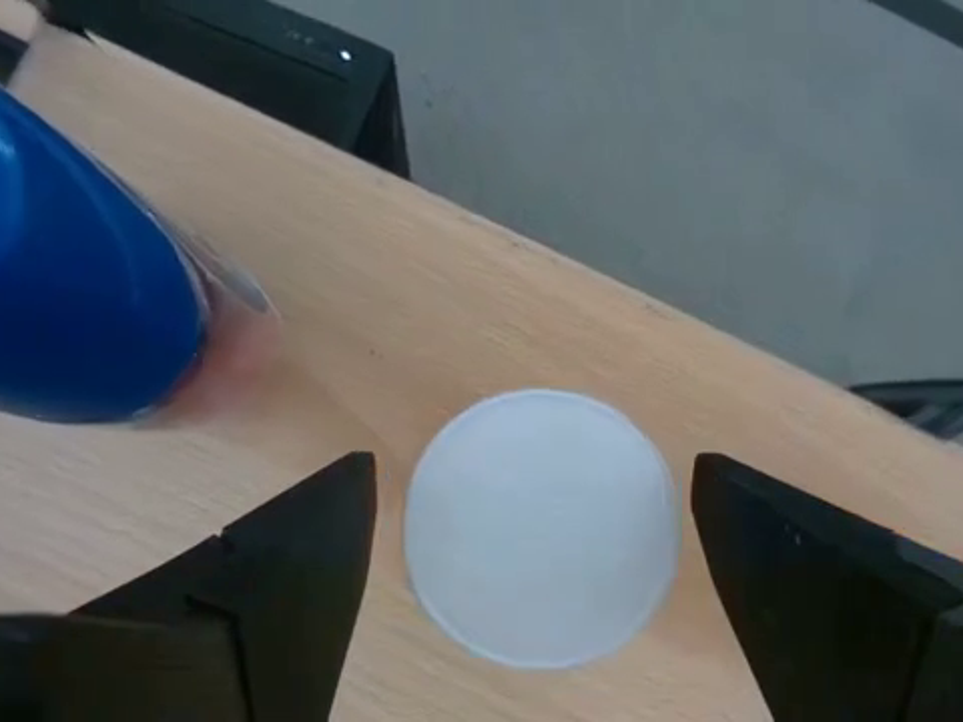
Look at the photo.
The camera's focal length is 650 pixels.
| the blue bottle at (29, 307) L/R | Left. |
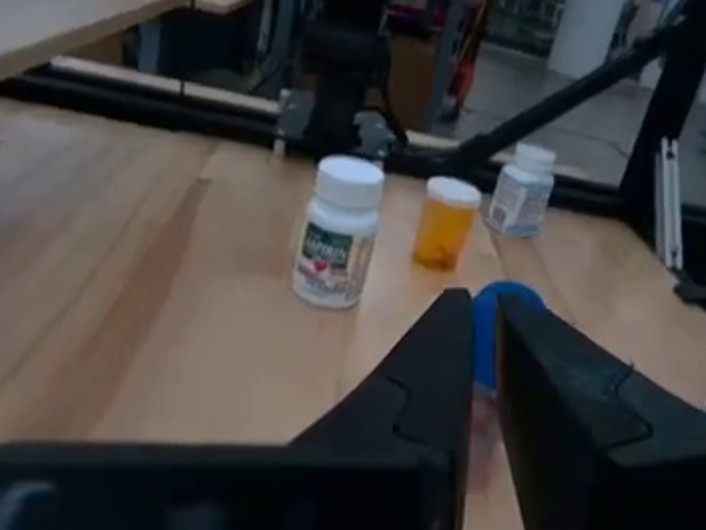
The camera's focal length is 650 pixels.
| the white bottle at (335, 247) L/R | Left. |
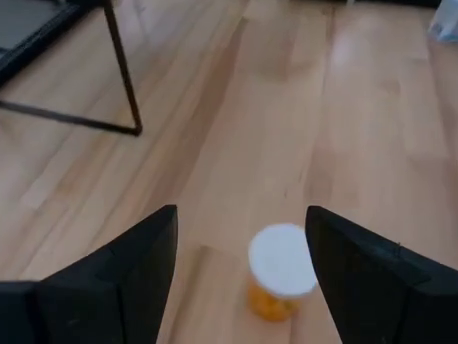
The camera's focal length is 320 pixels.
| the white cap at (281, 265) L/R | Right. |
